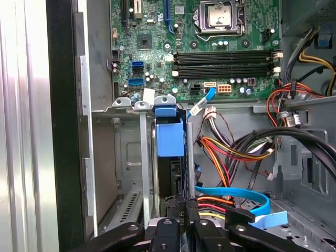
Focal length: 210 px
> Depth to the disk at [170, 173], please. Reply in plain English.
The disk at [170, 173] is at a depth of 172 mm.
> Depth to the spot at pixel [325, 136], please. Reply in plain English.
The spot at pixel [325, 136] is at a depth of 220 mm.
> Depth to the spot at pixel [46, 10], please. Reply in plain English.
The spot at pixel [46, 10] is at a depth of 148 mm.
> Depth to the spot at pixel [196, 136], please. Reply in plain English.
The spot at pixel [196, 136] is at a depth of 318 mm.
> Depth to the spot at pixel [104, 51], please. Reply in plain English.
The spot at pixel [104, 51] is at a depth of 276 mm.
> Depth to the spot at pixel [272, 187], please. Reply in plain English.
The spot at pixel [272, 187] is at a depth of 324 mm.
